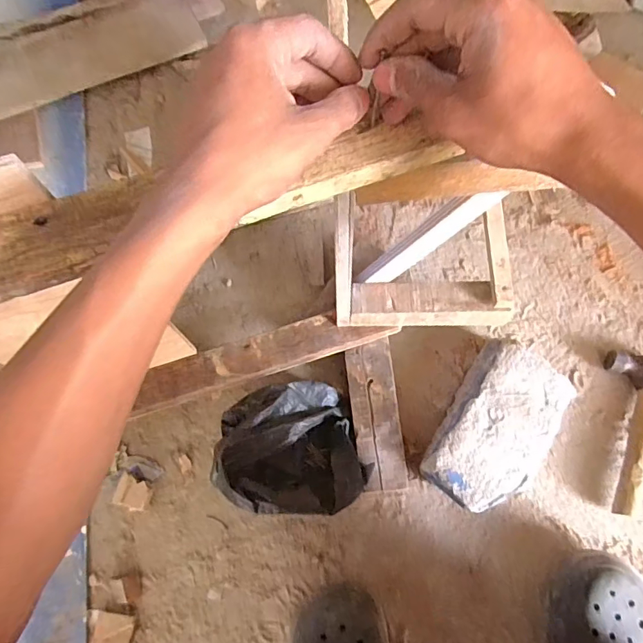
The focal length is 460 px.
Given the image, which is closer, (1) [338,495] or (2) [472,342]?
(1) [338,495]

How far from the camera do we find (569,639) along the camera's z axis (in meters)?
0.478

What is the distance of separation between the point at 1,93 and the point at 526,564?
1.022 meters

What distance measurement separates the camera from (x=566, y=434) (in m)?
0.611

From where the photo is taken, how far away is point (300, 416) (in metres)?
0.580

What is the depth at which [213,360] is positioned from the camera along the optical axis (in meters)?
0.581

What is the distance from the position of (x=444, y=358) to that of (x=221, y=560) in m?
0.394

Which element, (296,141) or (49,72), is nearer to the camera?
(296,141)

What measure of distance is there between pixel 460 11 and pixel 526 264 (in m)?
0.512

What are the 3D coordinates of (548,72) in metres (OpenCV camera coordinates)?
(0.106, -0.114, 0.228)

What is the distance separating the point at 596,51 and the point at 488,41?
756mm

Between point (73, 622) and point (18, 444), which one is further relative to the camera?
point (73, 622)

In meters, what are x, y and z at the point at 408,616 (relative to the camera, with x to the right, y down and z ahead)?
(0.107, 0.361, 0.533)

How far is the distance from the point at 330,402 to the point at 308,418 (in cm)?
4.4

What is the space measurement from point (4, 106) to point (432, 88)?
0.774 metres

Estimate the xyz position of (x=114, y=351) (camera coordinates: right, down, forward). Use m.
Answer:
(-0.095, 0.015, 0.214)

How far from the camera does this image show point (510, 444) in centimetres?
53.5

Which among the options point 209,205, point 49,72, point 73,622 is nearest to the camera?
point 209,205

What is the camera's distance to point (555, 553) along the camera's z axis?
551mm

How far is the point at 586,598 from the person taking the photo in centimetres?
48.4

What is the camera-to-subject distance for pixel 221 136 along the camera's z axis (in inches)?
9.17

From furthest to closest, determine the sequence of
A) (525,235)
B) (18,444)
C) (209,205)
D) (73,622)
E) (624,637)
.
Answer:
(525,235)
(73,622)
(624,637)
(209,205)
(18,444)

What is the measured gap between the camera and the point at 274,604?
21.13 inches
